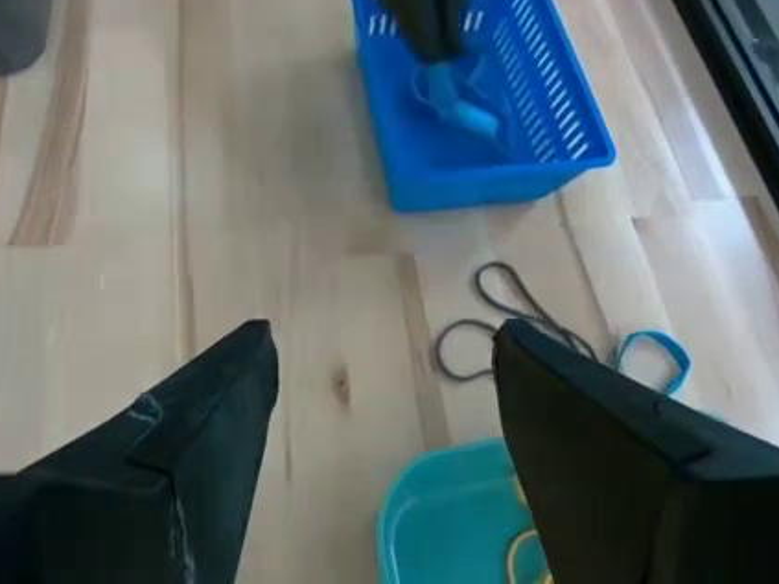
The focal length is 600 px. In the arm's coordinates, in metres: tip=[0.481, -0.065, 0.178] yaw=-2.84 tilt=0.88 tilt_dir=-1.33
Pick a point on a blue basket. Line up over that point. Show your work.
Blue basket: at (531, 59)
Spot straight below the gripper: (331, 490)
Error right in the picture ≈ 0.111 m
Error up in the picture ≈ 0.230 m
Picture right, in the arm's axes = (cos(yaw), sin(yaw)) = (cos(-2.84), sin(-2.84)) = (-0.955, -0.297)
Picture up, in the arm's axes = (-sin(yaw), cos(yaw)) = (0.297, -0.955)
Move = error right × picture right + error up × picture up = 0.111 × (-0.955, -0.297) + 0.230 × (0.297, -0.955) = (-0.038, -0.253) m
New position = tip + move = (0.481, -0.065) + (-0.038, -0.253) = (0.443, -0.318) m
Length of the move = √((-0.038)² + (-0.253)²) = 0.256 m
Lined up already (within 0.02 m)? 0.256 ≥ 0.02, so no
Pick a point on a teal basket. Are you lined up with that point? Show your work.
Teal basket: at (453, 518)
Spot straight below the gripper: (331, 490)
Error right in the picture ≈ 0.053 m
Error up in the picture ≈ -0.011 m
Picture right, in the arm's axes = (cos(yaw), sin(yaw)) = (cos(-2.84), sin(-2.84)) = (-0.955, -0.297)
Picture up, in the arm's axes = (-sin(yaw), cos(yaw)) = (0.297, -0.955)
Move = error right × picture right + error up × picture up = 0.053 × (-0.955, -0.297) + (-0.011) × (0.297, -0.955) = (-0.054, -0.005) m
New position = tip + move = (0.481, -0.065) + (-0.054, -0.005) = (0.427, -0.070) m
Length of the move = √((-0.054)² + (-0.005)²) = 0.054 m
Lined up (within 0.02 m)? 0.054 ≥ 0.02, so no
